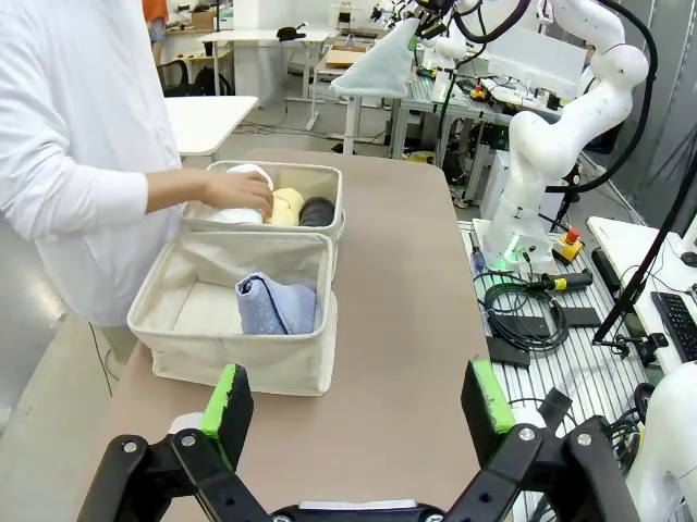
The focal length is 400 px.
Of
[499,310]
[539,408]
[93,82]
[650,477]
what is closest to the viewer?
[650,477]

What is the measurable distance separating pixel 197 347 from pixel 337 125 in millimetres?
3428

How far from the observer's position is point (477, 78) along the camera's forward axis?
234.0 cm

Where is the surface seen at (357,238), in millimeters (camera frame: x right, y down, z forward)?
(23, -57, 844)

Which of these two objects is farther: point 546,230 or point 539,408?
point 546,230

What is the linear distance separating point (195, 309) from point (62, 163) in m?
0.338

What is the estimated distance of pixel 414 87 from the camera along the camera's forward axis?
222.8 cm

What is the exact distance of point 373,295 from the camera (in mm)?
725

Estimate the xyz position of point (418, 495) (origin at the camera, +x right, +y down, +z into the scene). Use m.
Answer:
(0.095, 0.303, 0.454)

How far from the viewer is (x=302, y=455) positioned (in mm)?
489

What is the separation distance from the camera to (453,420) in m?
0.543

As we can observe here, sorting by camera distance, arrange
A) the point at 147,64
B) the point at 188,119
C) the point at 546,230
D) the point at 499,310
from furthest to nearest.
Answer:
the point at 188,119, the point at 546,230, the point at 499,310, the point at 147,64

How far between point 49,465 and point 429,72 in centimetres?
308.5

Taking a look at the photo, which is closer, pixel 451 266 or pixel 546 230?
pixel 451 266

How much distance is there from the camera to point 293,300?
0.557 metres

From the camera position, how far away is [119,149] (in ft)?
1.836

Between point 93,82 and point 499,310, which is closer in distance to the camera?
point 93,82

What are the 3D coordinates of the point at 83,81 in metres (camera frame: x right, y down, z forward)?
(-0.398, -0.279, 0.456)

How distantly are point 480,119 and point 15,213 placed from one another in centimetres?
222.0

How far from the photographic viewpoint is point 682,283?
94.3 centimetres

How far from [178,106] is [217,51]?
2027 millimetres

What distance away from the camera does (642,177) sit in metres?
2.717

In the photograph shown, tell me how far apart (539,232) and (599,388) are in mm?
459
